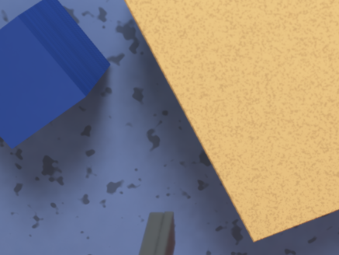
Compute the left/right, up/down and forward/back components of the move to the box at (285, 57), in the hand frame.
Left: 0.003 metres / up: 0.006 metres / forward: 0.092 metres
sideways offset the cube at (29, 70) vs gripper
Left: 0.101 metres
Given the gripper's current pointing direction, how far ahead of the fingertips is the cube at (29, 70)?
Around 0.108 metres
